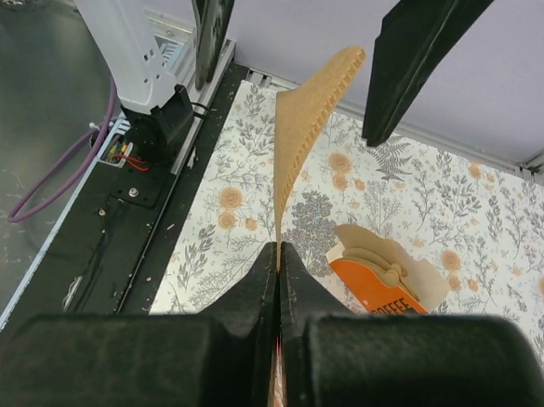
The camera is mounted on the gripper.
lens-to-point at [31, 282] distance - 19 inches.
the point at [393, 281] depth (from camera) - 19 inches.
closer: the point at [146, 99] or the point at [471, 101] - The point at [146, 99].
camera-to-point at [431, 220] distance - 26 inches.
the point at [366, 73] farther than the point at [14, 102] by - 5 inches.
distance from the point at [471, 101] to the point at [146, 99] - 25 inches.
